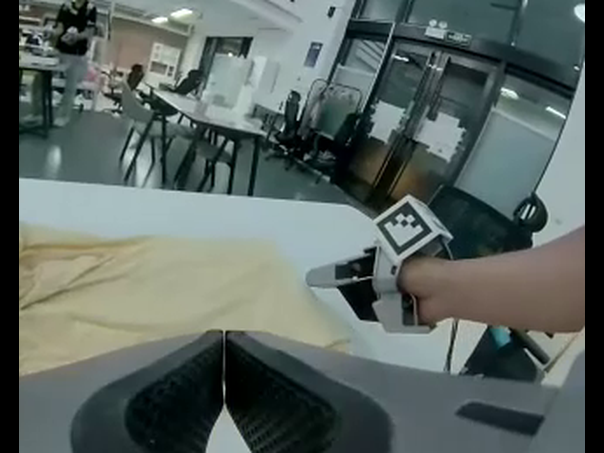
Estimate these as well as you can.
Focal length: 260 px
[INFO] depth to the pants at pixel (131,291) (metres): 0.3
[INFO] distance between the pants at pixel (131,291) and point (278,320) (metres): 0.2
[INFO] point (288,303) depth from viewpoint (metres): 0.4
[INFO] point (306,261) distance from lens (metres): 0.5
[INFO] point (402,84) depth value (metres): 3.7
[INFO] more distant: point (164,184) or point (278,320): point (164,184)
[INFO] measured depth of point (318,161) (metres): 4.6
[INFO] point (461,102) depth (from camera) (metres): 3.2
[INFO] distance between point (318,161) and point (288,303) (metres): 4.3
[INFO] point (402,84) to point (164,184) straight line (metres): 3.6
